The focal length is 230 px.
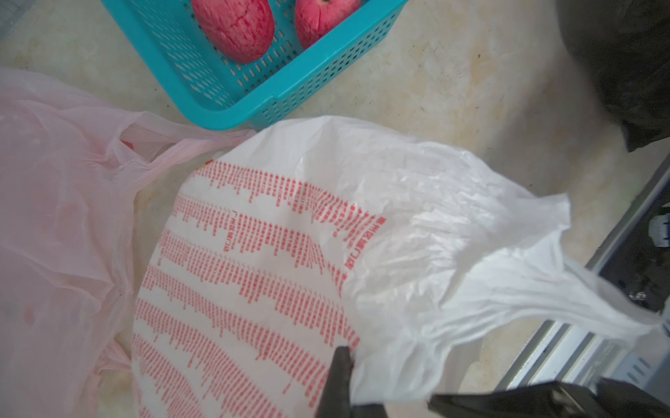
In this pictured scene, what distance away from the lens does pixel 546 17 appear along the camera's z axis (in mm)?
285

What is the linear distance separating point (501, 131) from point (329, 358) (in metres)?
0.30

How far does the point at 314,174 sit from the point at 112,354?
0.986 ft

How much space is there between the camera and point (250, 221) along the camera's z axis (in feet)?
0.53

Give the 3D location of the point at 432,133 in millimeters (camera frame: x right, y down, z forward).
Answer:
(108, -94, 277)

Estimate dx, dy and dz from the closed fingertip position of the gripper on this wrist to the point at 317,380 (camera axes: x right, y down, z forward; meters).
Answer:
(-0.013, 0.028, 0.025)

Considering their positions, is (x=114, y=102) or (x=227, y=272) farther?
(x=114, y=102)

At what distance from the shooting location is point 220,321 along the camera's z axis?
6.19 inches

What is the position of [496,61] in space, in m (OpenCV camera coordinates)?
(0.186, -0.176, 0.282)

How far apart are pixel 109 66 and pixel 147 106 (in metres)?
0.06

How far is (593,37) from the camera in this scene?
261 mm

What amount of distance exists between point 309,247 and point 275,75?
0.405 ft

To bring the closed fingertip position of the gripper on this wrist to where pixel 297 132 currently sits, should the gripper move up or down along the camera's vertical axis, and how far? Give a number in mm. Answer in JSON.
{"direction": "up", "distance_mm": 105}

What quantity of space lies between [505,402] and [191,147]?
12.93 inches

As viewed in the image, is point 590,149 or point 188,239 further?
point 590,149

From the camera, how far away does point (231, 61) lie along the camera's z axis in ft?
0.87

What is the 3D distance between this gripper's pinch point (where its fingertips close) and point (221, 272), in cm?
10.9

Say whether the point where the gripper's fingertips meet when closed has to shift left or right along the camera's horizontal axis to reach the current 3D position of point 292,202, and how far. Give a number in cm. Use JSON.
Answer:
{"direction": "left", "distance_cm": 3.2}

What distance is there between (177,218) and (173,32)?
18.0cm

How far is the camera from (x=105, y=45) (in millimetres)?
269

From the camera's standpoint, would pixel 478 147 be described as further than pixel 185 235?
Yes

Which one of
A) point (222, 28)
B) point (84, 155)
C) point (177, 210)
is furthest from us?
point (84, 155)

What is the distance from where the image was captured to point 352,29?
17.7 centimetres

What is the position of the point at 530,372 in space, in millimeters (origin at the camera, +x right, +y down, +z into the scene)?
(224, 171, 276)

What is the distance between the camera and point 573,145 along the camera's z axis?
282 mm

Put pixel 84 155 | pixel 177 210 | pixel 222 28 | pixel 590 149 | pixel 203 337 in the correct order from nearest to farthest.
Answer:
pixel 203 337 → pixel 177 210 → pixel 222 28 → pixel 84 155 → pixel 590 149

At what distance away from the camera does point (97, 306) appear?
0.767 ft
